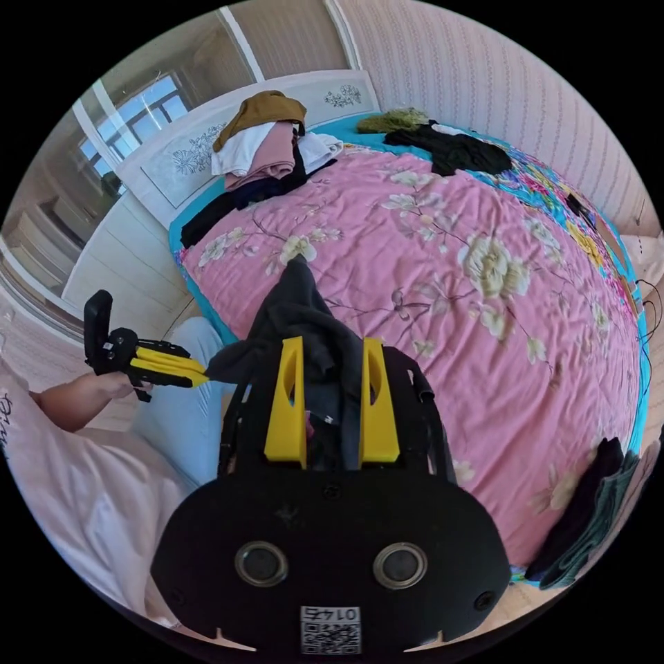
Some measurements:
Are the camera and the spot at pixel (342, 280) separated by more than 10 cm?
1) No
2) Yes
2) Yes
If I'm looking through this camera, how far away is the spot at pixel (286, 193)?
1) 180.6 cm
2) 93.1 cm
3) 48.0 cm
3) 48.0 cm
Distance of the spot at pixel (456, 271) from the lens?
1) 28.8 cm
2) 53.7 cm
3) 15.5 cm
1) 28.8 cm
